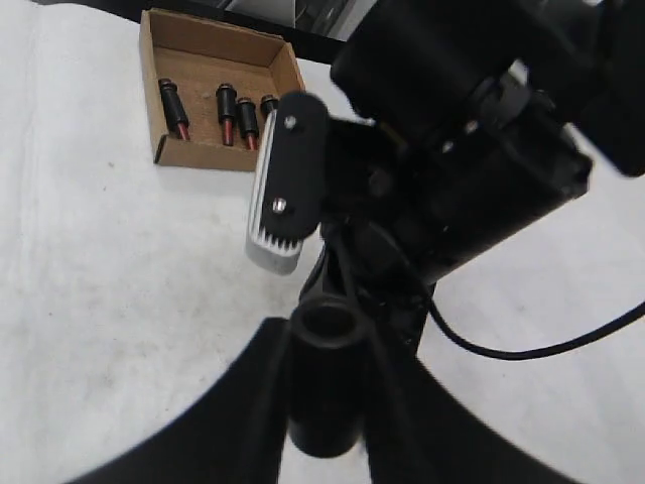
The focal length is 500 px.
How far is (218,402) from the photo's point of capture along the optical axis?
3.08 inches

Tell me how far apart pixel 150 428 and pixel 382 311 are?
0.619 feet

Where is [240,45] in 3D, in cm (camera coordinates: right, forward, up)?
(-8.9, 53.7, 18.7)

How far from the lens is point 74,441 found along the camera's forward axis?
12.06 inches

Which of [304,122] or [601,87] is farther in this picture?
[304,122]

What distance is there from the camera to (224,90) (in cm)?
50.0

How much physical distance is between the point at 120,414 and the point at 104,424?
11 mm

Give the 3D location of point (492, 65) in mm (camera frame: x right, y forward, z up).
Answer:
(62, 184, 57)

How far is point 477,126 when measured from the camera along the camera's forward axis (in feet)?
0.633

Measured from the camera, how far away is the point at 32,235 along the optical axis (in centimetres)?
35.9

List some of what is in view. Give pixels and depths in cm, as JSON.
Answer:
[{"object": "open cardboard box", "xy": [207, 155], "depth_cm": 44.3}, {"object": "black sleeve", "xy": [326, 383], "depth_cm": 10.4}]

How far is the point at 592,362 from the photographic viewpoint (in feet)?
1.874

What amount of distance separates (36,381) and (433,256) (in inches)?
10.18

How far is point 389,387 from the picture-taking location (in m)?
0.086

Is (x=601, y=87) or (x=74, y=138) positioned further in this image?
(x=74, y=138)

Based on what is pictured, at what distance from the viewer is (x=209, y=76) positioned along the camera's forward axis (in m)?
0.524

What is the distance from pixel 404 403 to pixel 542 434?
481 mm

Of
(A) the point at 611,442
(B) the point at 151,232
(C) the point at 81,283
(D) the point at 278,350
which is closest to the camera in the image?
(D) the point at 278,350
